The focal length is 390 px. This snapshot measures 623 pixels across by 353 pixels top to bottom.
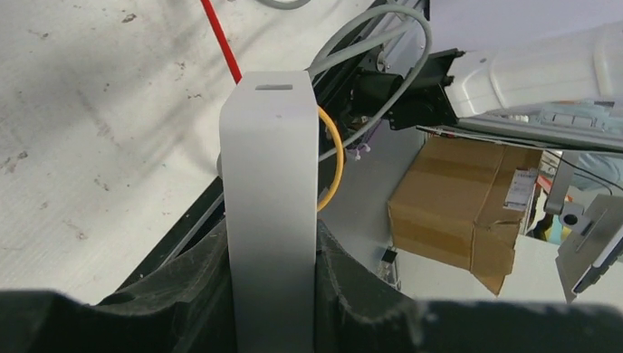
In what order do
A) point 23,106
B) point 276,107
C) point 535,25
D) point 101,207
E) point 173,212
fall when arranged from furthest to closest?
point 535,25
point 173,212
point 101,207
point 23,106
point 276,107

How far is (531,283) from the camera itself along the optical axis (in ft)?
7.740

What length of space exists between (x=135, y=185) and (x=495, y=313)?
296 mm

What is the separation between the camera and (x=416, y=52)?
2.459 feet

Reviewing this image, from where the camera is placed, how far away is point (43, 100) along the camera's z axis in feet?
0.724

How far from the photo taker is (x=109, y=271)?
28.6cm

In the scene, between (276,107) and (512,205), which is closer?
(276,107)

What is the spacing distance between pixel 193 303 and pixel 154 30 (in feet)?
0.842

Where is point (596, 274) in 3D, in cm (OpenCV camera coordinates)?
(44.9, 15.5, 63.7)

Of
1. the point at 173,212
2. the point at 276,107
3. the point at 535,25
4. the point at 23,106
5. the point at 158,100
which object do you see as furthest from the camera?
the point at 535,25

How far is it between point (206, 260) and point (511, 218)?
750 millimetres

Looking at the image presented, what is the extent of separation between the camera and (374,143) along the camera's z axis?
0.690 m

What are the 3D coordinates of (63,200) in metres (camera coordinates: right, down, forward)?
(-0.161, 0.016, 0.245)

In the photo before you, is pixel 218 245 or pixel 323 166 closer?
pixel 218 245

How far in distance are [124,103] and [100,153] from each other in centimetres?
3.8

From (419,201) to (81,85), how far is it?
69.8 cm

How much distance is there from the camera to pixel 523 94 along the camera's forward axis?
0.401 metres

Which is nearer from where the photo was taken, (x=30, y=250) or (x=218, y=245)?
(x=218, y=245)

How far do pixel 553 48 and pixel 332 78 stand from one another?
0.782 feet

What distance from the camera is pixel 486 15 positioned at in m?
0.695

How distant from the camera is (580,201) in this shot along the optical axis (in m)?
0.853

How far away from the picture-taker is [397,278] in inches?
37.87

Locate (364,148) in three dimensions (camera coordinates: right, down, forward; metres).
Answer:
(0.084, -0.044, 0.639)
